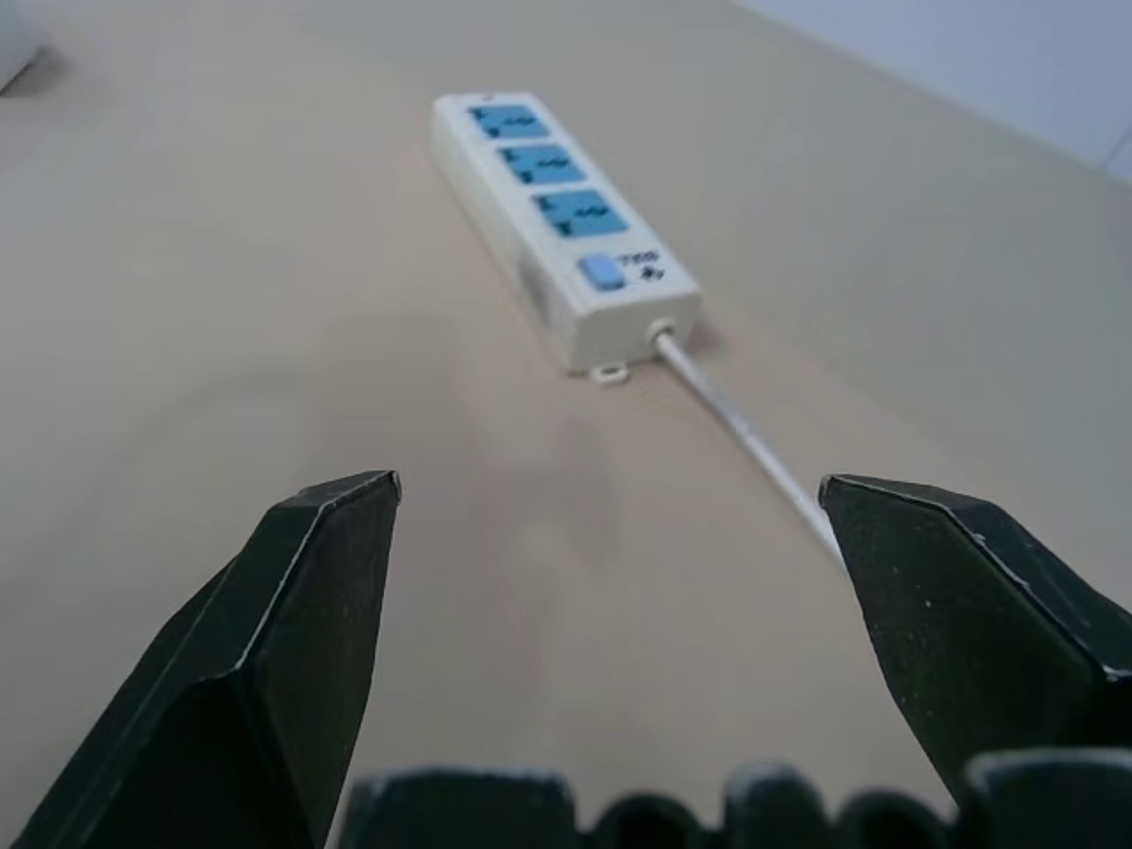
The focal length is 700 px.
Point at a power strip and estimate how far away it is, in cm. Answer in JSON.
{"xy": [591, 269], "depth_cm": 25.7}
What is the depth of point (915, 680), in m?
0.081
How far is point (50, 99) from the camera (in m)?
0.327
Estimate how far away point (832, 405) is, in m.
0.273
